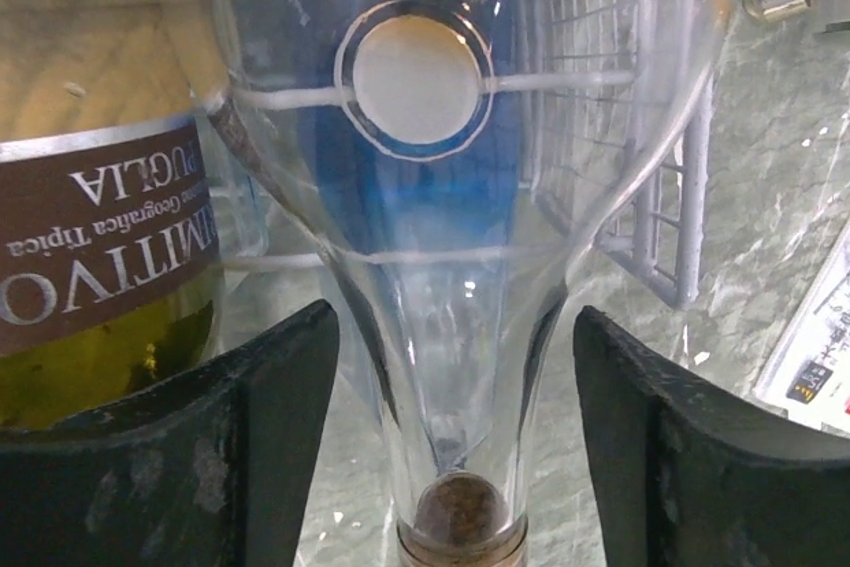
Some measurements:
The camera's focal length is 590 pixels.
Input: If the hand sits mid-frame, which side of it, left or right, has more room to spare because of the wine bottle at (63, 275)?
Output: Right.
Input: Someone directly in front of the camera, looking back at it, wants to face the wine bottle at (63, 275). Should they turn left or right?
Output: Right.
